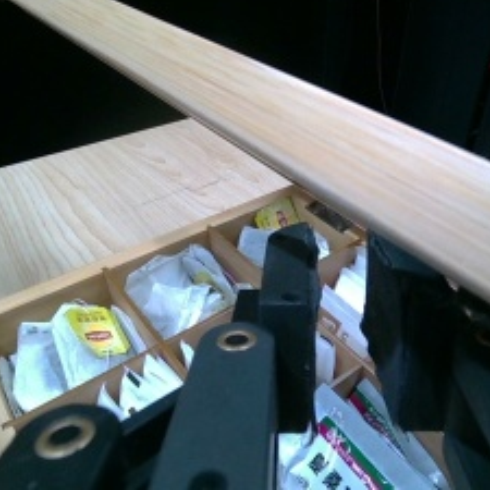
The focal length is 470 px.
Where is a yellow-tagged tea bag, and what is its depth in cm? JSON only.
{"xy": [94, 323], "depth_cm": 24.9}
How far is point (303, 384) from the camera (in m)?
0.08
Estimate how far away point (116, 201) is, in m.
0.45
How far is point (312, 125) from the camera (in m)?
0.07
